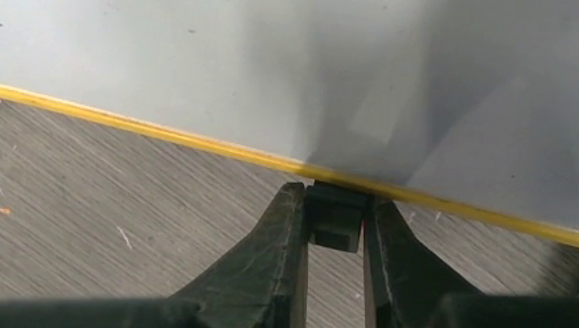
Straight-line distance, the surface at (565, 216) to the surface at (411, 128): 4.8 centimeters.
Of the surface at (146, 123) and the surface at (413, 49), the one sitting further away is the surface at (146, 123).
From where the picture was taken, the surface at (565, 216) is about 14.9 centimeters away.
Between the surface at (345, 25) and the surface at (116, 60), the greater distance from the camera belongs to the surface at (116, 60).
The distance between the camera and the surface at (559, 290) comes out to 16.4 centimeters.
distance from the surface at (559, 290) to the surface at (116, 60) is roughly 14.6 centimeters
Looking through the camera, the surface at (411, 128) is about 15.1 centimeters away.
